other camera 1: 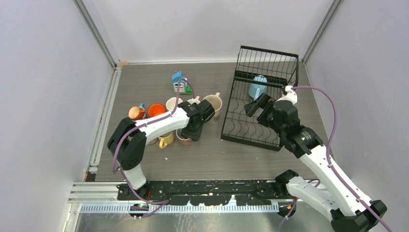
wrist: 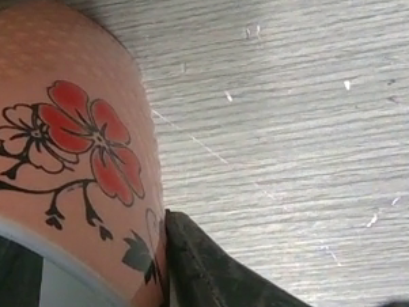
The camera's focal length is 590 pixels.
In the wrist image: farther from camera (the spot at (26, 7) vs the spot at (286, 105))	The spot at (286, 105).
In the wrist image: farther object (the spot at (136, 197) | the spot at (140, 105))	The spot at (140, 105).
